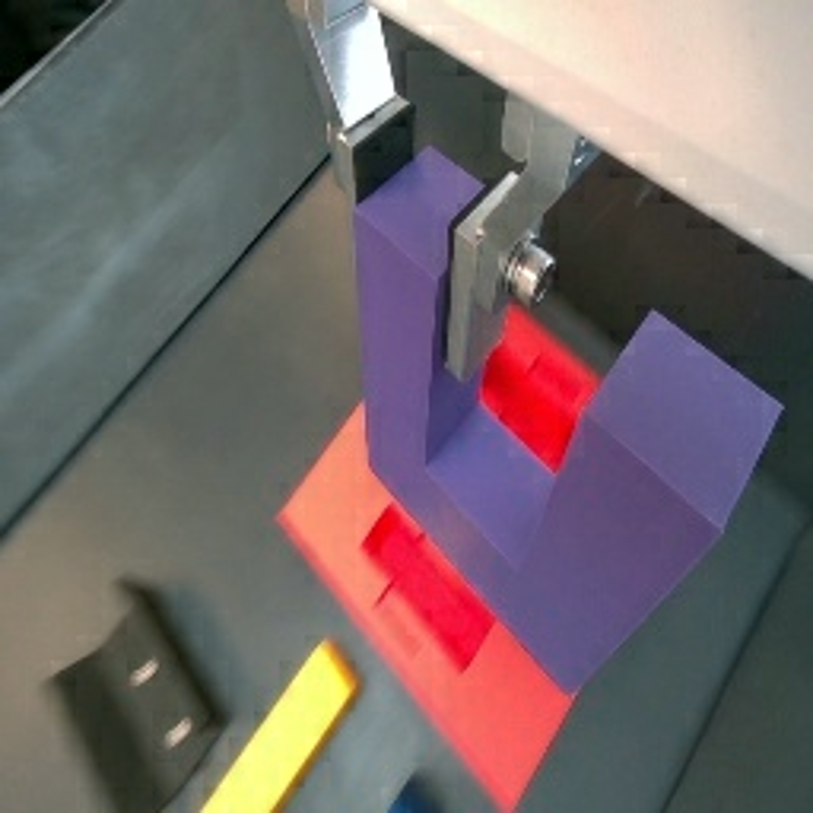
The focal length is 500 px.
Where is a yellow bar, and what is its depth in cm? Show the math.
Pixel: (322, 690)
Edges: (264, 724), (314, 758)
Span in pixels = √((314 − 264)² + (758 − 724)²) = 60 px
Physical span ≈ 4.2 cm
Distance from the camera = focal length × physical span ÷ span in pixels = 500 × 4.2 ÷ 60 = 35.0 cm
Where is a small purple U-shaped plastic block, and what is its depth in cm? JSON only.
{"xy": [573, 560], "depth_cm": 13.4}
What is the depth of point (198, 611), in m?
0.436
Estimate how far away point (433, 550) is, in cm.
39.6
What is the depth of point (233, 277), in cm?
54.1
